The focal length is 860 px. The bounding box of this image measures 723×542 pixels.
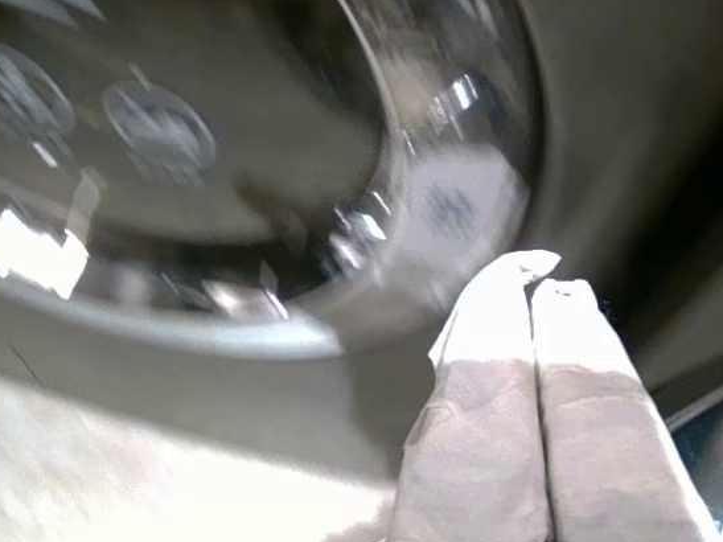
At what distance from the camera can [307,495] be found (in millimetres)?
918

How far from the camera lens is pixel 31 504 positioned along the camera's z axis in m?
0.906

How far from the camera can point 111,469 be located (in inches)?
36.33

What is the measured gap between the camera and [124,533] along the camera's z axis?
899 mm

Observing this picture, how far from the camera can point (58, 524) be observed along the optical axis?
90.0cm

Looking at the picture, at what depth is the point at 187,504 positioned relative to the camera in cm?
91.2

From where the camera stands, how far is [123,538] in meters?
0.897

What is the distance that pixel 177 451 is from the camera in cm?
92.7
